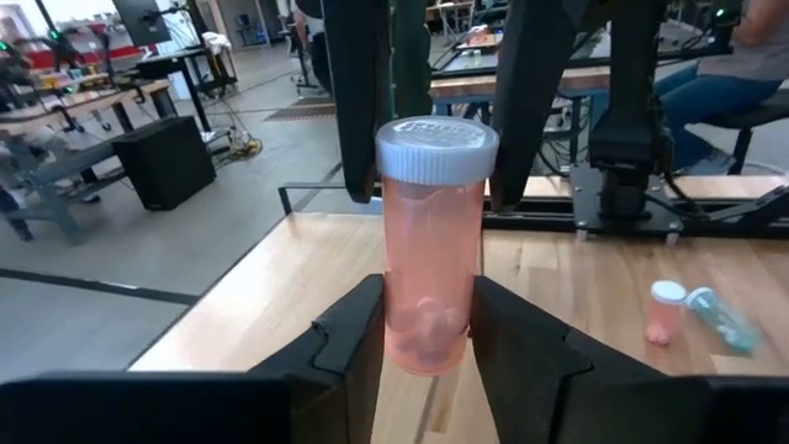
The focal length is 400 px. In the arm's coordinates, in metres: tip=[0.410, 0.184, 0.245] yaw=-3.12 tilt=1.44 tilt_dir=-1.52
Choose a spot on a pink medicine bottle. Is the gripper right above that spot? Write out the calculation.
Pink medicine bottle: at (430, 222)
Going straight down, the gripper lands at: (433, 294)
Offset right in the picture ~ 0.003 m
Offset up in the picture ~ -0.011 m, after correcting for the viewing angle (in raw pixels, the point is above the landing spot)
Picture right, in the arm's axes = (cos(yaw), sin(yaw)) = (cos(-3.12), sin(-3.12)) = (-1.000, -0.022)
Picture up, in the arm's axes = (-sin(yaw), cos(yaw)) = (0.022, -1.000)
Move = offset right * picture right + offset up * picture up = 0.003 * (-1.000, -0.022) + (-0.011) * (0.022, -1.000) = (-0.003, 0.011) m
Target = tip + move = (0.410, 0.184) + (-0.003, 0.011) = (0.407, 0.195) m
Length of the move = sqrt((-0.003)**2 + 0.011**2) = 0.011 m
Lined up (within 0.02 m)? 0.011 < 0.02, so yes
